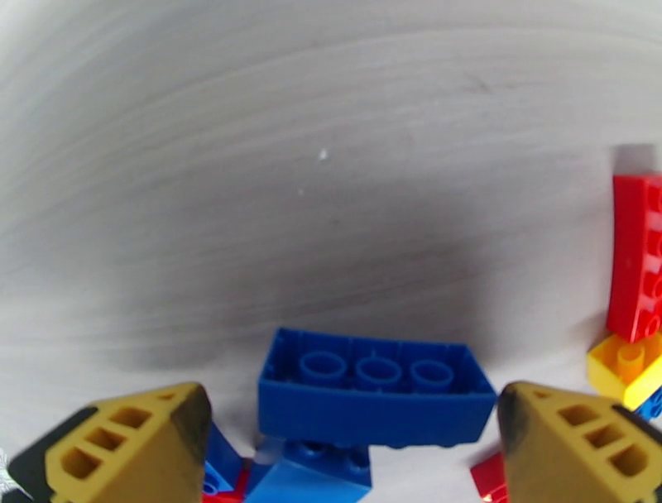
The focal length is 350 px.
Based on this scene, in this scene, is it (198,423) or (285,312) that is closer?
(198,423)

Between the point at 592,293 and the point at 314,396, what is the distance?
108mm

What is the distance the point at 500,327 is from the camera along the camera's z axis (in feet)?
0.352

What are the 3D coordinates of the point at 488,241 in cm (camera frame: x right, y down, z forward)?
(4.4, 0.1, 10.1)

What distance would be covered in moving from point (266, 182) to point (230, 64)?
3.9 centimetres

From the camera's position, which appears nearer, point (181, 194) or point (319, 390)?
point (319, 390)

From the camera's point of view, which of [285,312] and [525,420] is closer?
[525,420]

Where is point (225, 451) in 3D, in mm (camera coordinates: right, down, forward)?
(-49, 85, 111)

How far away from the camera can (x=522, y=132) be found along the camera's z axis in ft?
0.310

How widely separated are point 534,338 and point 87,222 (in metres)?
0.170

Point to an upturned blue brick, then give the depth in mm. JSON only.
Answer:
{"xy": [372, 393], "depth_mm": 76}

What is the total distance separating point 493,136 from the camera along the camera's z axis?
9.5cm

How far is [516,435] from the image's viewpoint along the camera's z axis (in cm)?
7.6

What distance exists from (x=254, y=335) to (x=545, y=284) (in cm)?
10.1

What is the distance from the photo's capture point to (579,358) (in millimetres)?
112

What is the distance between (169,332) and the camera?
107 mm

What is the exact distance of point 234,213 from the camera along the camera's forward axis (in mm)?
99

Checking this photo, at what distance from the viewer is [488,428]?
4.64 inches
